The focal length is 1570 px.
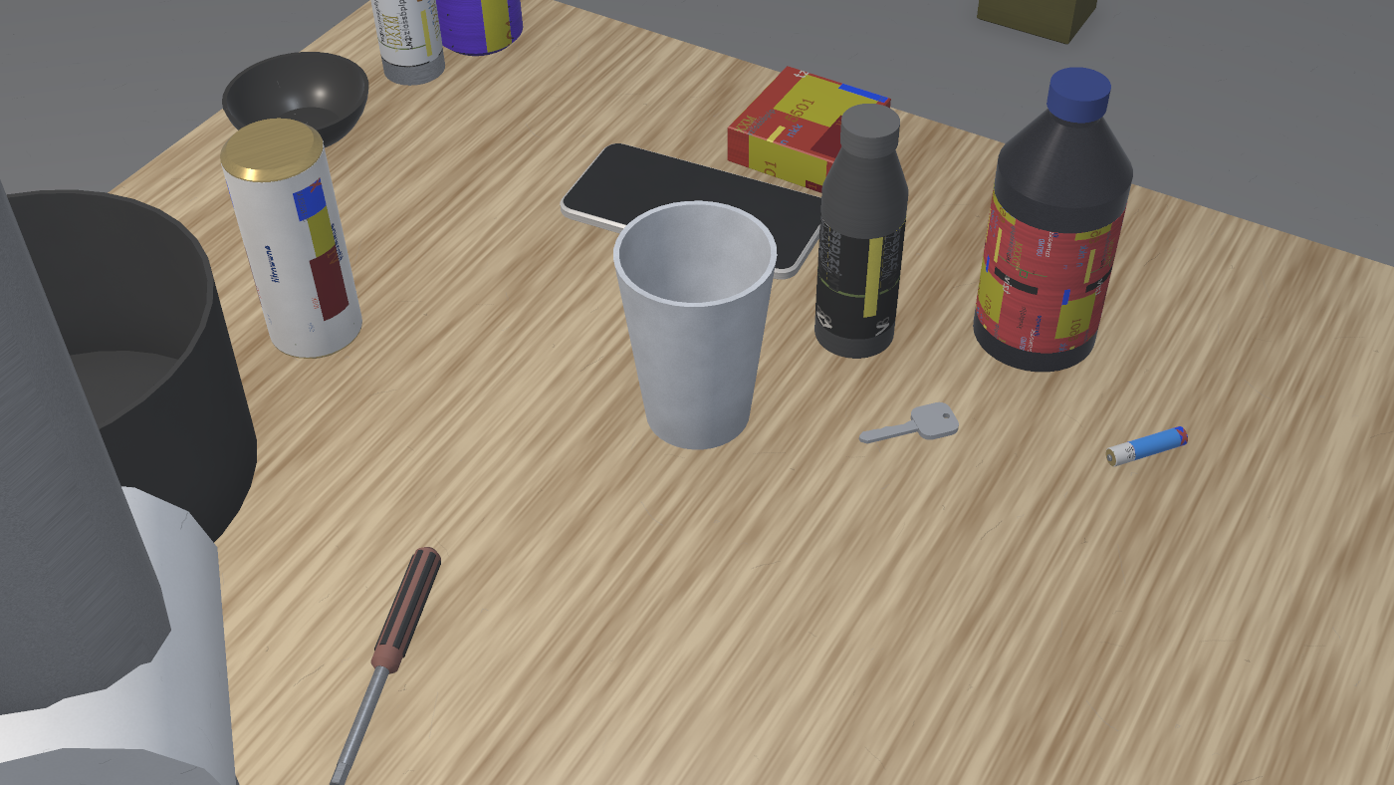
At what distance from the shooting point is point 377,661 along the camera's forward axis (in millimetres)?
737

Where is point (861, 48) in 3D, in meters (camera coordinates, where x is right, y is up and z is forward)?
(0.283, 0.590, 2.699)

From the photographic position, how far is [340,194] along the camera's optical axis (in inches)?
39.58

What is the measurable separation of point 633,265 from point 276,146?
0.196 m

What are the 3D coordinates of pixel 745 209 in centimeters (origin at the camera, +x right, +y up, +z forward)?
(3.0, 11.3, 97.6)

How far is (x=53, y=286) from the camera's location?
2.834 ft

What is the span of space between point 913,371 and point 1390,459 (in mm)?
255

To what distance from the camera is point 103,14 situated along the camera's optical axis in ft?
9.210

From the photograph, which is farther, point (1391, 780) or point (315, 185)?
point (315, 185)

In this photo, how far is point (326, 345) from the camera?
88.9 cm

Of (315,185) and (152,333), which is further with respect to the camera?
(152,333)

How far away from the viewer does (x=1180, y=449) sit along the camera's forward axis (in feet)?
2.758

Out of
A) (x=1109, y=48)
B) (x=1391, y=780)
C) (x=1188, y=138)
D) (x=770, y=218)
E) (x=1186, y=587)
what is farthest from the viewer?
(x=1109, y=48)

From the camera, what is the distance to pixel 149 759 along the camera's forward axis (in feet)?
1.474

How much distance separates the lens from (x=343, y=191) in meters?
1.007

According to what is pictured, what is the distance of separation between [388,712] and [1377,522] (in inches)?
19.79

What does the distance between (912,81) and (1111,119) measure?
331mm
